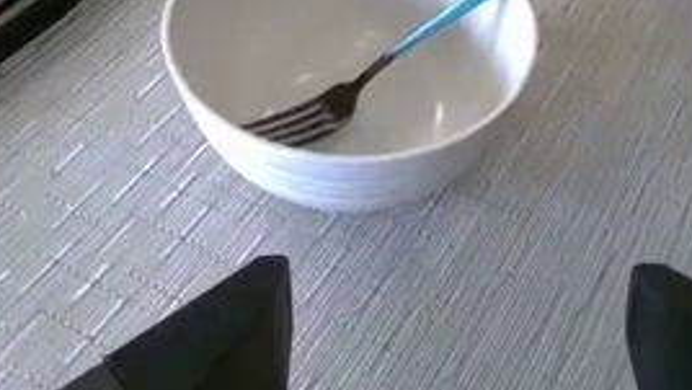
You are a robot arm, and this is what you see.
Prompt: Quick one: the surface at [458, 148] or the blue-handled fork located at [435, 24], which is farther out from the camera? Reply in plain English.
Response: Comparing the blue-handled fork located at [435, 24] with the surface at [458, 148], the object at greater depth is the blue-handled fork located at [435, 24].

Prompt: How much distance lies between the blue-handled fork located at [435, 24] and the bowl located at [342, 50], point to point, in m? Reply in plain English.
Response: The real-world distance between the blue-handled fork located at [435, 24] and the bowl located at [342, 50] is approximately 0.064 metres.

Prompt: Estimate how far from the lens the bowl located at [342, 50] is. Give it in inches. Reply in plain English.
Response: From where the picture was taken, the bowl located at [342, 50] is about 17.3 inches away.

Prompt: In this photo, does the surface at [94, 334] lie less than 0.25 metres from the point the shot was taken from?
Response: no

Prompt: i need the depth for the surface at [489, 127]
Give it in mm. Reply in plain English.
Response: The estimated depth of the surface at [489, 127] from the camera is 330 millimetres.

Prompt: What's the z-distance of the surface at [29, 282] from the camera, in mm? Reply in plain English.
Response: Seen from the camera, the surface at [29, 282] lies at a depth of 367 millimetres.

